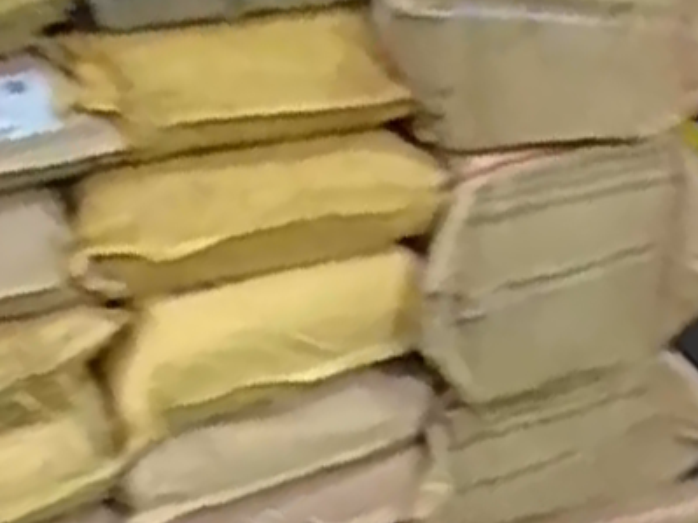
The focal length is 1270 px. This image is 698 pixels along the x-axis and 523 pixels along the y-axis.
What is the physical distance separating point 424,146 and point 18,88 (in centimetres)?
46.1

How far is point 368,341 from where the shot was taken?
1.504 meters

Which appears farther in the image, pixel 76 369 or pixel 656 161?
pixel 656 161

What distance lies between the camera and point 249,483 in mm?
1474

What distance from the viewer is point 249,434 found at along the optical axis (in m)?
1.456

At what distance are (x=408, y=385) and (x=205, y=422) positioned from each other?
0.263 m

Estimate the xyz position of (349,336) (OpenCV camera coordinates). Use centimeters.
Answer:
(0.0, 8.8, 149.0)

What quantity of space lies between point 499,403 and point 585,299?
0.540 feet

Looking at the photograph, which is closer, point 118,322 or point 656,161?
point 118,322

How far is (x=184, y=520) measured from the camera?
4.755ft

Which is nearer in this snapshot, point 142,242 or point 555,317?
point 142,242

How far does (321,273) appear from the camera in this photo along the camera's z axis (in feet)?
4.751

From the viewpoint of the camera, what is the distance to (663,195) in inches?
60.57

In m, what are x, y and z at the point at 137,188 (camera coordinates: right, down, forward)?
(-0.224, -0.078, 1.336)

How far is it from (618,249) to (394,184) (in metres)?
0.300

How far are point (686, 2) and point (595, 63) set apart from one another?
0.150m

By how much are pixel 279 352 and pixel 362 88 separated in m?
0.311

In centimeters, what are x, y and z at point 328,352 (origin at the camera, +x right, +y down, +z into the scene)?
(-2.5, 10.6, 148.8)

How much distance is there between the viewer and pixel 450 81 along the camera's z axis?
138.2cm

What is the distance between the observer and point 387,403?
1535mm

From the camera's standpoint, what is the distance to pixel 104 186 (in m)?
1.315
